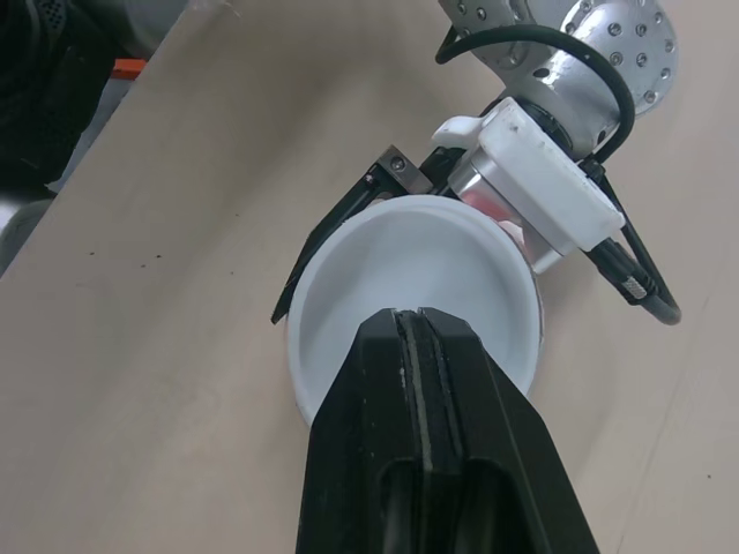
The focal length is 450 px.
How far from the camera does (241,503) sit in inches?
9.75

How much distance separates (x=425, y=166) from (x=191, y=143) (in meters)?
0.142

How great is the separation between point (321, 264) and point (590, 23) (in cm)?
16.6

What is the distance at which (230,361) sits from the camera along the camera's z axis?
251 mm

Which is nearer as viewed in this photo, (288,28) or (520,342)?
(520,342)

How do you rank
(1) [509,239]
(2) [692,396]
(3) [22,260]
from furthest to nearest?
(2) [692,396] > (3) [22,260] > (1) [509,239]

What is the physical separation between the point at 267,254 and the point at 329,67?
4.75 inches

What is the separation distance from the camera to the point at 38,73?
38.2 centimetres

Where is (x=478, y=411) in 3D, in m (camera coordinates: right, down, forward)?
(0.015, 0.018, 0.063)

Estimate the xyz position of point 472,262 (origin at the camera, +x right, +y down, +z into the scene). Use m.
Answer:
(0.024, -0.004, 0.108)

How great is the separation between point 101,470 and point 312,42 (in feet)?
0.881

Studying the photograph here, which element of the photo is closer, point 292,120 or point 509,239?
point 509,239

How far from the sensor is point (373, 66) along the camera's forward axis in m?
0.279

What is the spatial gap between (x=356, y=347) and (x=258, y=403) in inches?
7.80

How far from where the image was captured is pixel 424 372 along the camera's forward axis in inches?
2.70

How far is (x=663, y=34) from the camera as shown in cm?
19.4

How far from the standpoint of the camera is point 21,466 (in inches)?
8.88

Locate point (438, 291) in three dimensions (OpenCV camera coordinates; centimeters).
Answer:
(1.6, 0.3, 10.9)

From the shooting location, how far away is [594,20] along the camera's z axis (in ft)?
0.603

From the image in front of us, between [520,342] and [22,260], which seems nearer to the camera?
[520,342]

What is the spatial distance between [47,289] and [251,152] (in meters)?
0.129

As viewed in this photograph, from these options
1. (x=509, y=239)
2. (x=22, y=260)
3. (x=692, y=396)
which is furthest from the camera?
(x=692, y=396)

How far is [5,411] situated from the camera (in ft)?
0.740
